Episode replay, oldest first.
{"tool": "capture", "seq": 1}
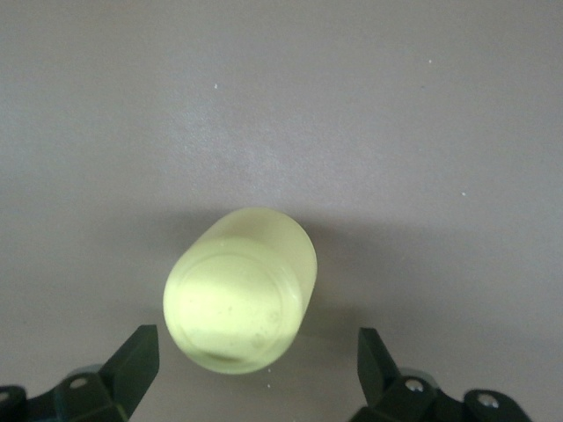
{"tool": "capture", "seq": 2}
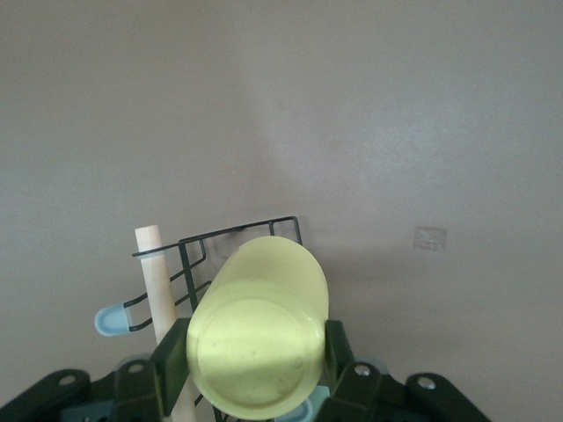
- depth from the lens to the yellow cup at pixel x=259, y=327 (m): 0.129
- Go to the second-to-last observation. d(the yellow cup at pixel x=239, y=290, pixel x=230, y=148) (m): 0.109
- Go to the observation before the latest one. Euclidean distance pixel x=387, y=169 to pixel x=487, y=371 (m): 0.141
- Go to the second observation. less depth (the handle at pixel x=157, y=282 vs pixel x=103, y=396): pixel x=103, y=396
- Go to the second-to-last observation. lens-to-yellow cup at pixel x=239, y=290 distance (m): 0.129
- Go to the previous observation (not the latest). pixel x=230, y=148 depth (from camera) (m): 0.212
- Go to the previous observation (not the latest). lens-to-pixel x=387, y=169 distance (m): 0.208
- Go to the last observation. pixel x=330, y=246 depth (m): 0.347
